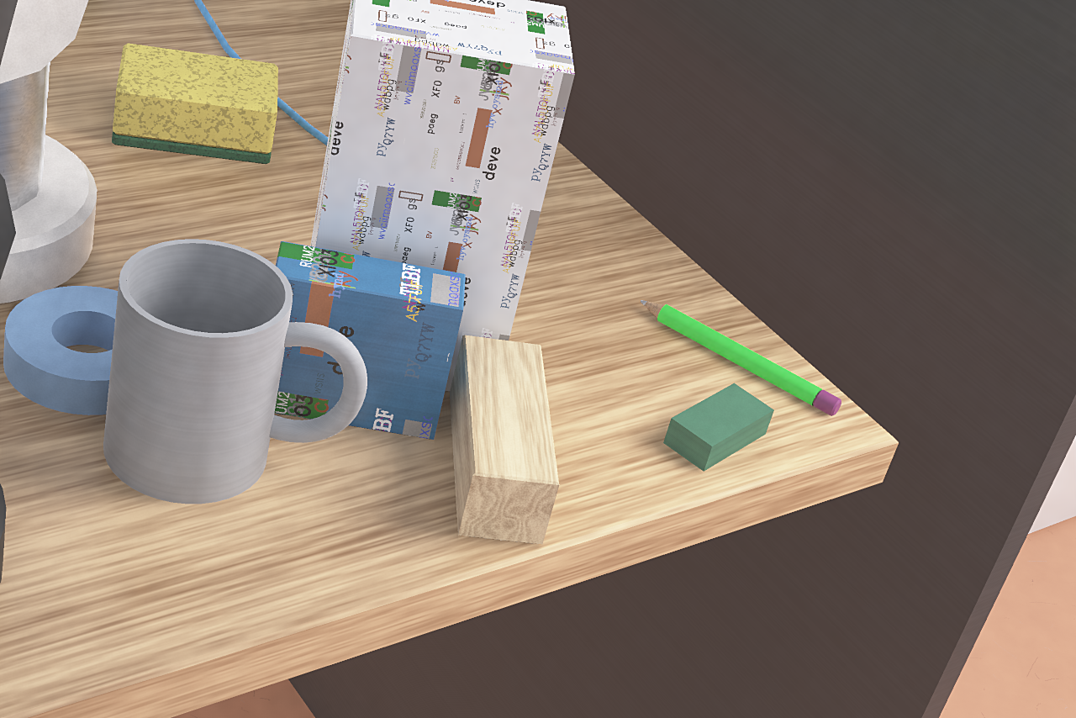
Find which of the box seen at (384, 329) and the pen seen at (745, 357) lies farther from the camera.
The pen.
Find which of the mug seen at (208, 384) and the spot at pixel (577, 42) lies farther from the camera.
The spot at pixel (577, 42).
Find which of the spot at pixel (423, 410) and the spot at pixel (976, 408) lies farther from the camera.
The spot at pixel (976, 408).
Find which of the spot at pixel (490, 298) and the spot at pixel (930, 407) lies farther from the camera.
The spot at pixel (930, 407).
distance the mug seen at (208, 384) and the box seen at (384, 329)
3.8 inches.
